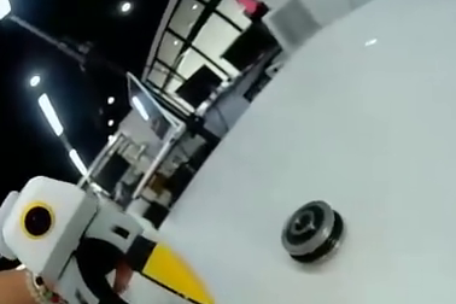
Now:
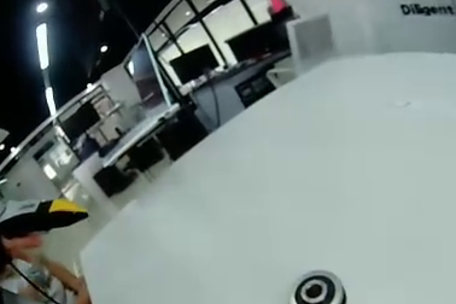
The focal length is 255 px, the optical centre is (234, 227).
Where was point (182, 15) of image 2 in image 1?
[171, 46]
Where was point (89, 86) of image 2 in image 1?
[111, 138]
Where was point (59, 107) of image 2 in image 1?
[89, 166]
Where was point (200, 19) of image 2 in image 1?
[190, 45]
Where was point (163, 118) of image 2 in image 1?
[174, 139]
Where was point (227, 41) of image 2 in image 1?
[222, 56]
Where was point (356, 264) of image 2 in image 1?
[349, 188]
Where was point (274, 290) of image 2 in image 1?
[276, 241]
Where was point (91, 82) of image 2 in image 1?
[111, 134]
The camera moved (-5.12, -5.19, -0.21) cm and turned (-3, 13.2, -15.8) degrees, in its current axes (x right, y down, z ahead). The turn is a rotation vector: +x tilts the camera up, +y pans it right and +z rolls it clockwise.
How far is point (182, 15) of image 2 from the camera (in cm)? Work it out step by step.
In image 1: (171, 46)
Lens distortion: too large to triangulate
Depth ≈ 294.3 cm
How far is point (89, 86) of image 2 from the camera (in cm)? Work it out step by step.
In image 1: (111, 138)
Lens distortion: too large to triangulate
Depth ≈ 393.9 cm
